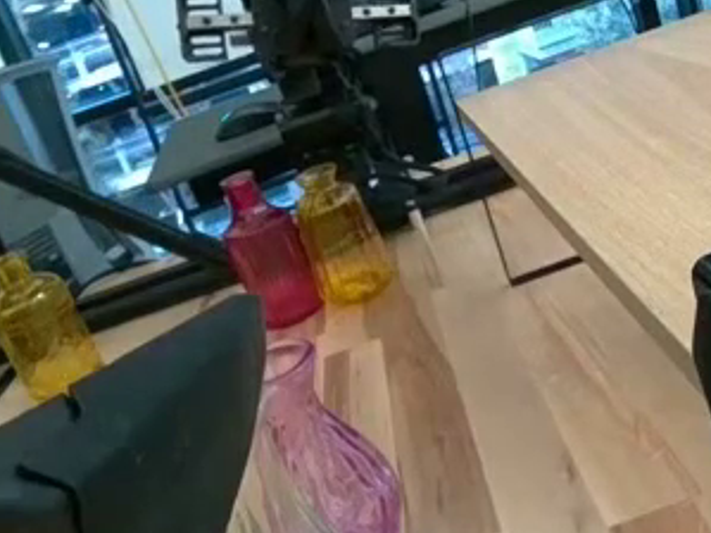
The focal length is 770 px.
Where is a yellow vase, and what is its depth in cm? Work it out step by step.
Position in the image: (343, 241)
Edge pixels: (315, 166), (363, 298)
Size in pixels = sqrt((363 - 315)**2 + (298 - 166)**2) = 140 px
Actual size ~ 11.7 cm
Depth = focal length * actual size / size in pixels = 770 * 11.7 / 140 = 64.3 cm
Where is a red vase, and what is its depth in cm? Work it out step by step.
Position in the image: (269, 260)
Edge pixels: (238, 175), (292, 323)
Size in pixels = sqrt((292 - 238)**2 + (323 - 175)**2) = 158 px
Actual size ~ 13.2 cm
Depth = focal length * actual size / size in pixels = 770 * 13.2 / 158 = 64.3 cm
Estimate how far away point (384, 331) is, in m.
0.577
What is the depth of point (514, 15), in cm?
121.6
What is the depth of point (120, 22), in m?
3.235
